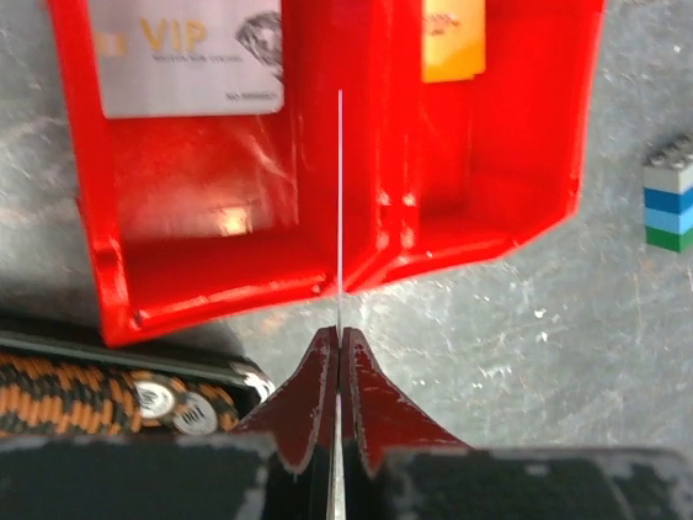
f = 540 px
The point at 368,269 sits 25.5 cm from the camera.
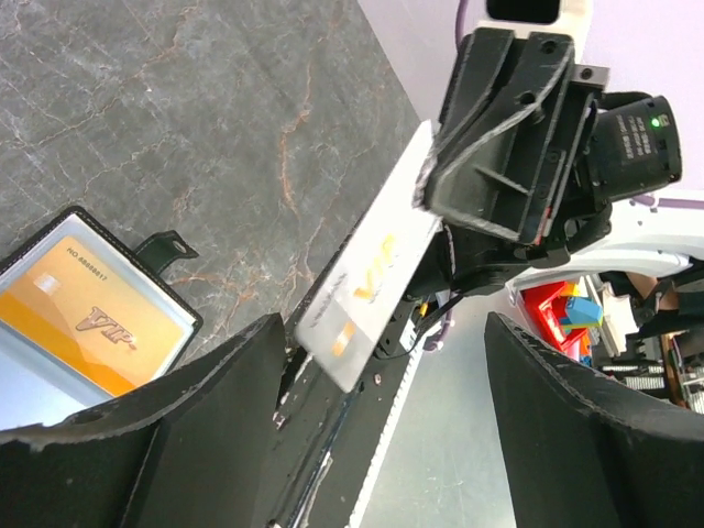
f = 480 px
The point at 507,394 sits 11.9 cm from the camera.
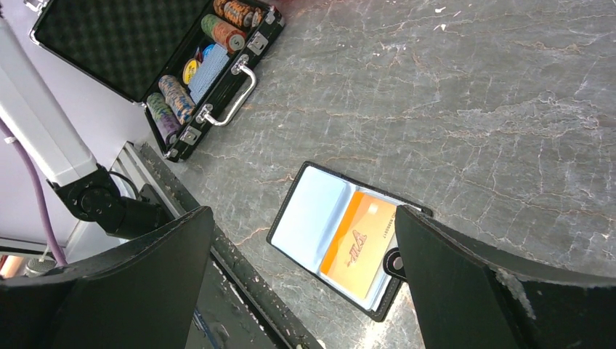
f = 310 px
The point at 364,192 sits 30.2 cm from the camera.
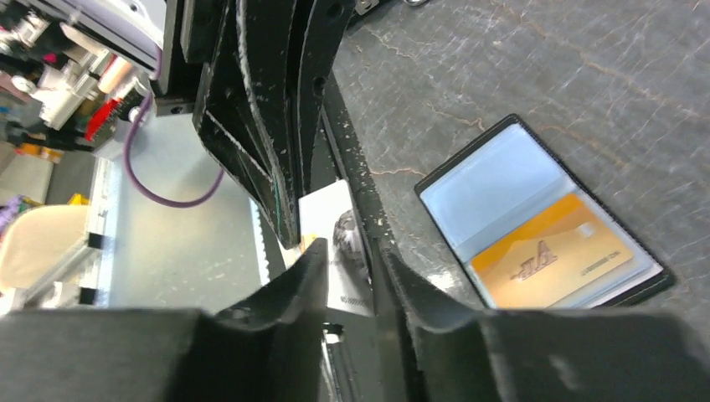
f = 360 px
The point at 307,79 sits 15.8 cm from the camera.
